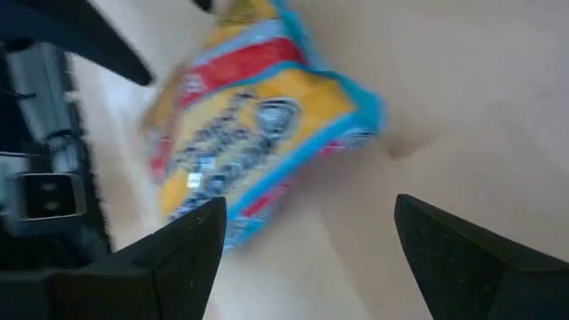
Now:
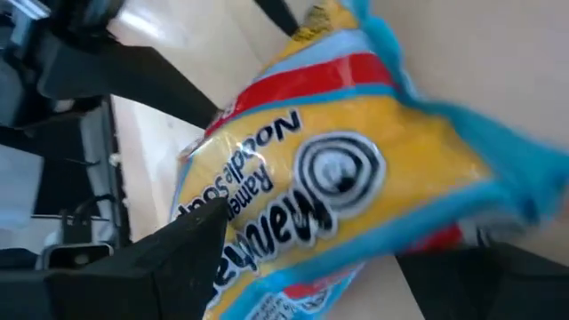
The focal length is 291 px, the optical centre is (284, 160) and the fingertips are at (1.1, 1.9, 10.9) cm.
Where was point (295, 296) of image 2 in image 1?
[251, 211]
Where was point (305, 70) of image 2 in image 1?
[242, 51]
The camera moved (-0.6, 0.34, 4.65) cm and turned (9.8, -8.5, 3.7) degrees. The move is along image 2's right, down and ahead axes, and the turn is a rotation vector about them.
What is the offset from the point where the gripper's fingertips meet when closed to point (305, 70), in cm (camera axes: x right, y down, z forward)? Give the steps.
In image 1: (242, 51)
Lens distortion: small
With the camera's turn undone = (242, 51) rotated by (-9.8, 8.5, -3.7) degrees = (281, 107)
Parallax in y = 107 - 70 = 37 px
Pixels from centre = 107 - 160 = -53 px
Depth = (focal length * move down - pixels from centre * move ahead) / parallax = (291 * 0.34 - (-53) * 4.65) / 37 = (98.94 - (-246.45)) / 37 = 345.39 / 37 = 9.3 cm
Right of the camera = (x - centre x) * depth / focal length = (305 - 284) * 9.3 / 291 = 0.7 cm
Down from the camera = (y - centre y) * depth / focal length = (70 - 160) * 9.3 / 291 = -2.9 cm
Offset = (right, down, depth) - fingertips = (0.7, -2.9, 9.3) - (1.1, 1.9, 10.9) = (-0.4, -4.8, -1.6) cm
Would closing now pinch that exact spot? no
